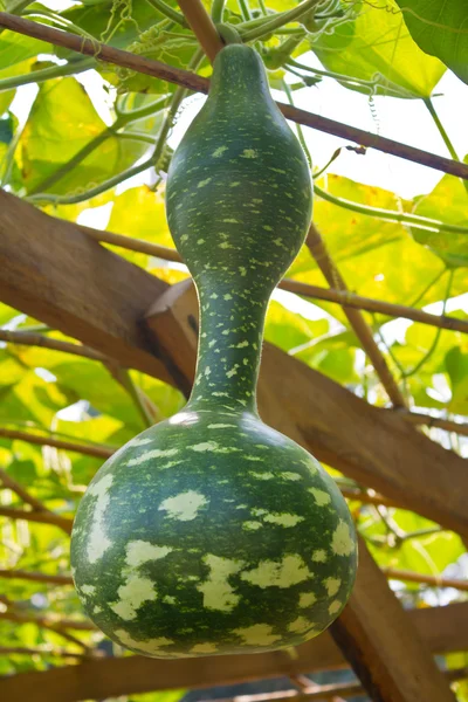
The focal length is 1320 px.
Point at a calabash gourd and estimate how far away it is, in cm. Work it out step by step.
Pixel: (217, 461)
Edges: (202, 653), (249, 49)
Size in the image = √((249 − 202)² + (653 − 49)²) = 606 px
Actual size ≈ 35.0 cm
Distance from the camera = focal length × actual size / size in the image = 1320 × 35.0 / 606 = 76.2 cm
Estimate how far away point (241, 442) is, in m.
0.772
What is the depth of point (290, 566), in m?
0.742
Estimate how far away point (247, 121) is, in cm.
84.9
